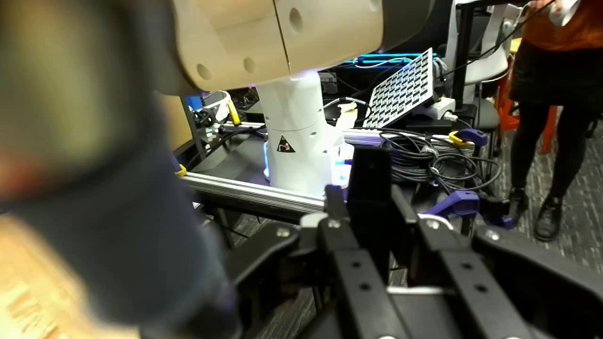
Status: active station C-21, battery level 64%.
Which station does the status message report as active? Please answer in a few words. Station C-21
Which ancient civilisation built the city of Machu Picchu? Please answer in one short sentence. Machu Picchu was built by the Inca civilisation.
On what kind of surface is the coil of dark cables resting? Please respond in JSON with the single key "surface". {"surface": "table"}
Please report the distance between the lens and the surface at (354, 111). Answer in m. 0.996 meters.
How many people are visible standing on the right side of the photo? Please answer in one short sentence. There is one person standing on the right side.
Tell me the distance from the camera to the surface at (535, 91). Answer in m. 1.550 meters.
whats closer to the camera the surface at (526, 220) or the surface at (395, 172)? The surface at (395, 172).
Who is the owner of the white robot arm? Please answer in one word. Unknown
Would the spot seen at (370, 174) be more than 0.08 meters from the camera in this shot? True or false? True.
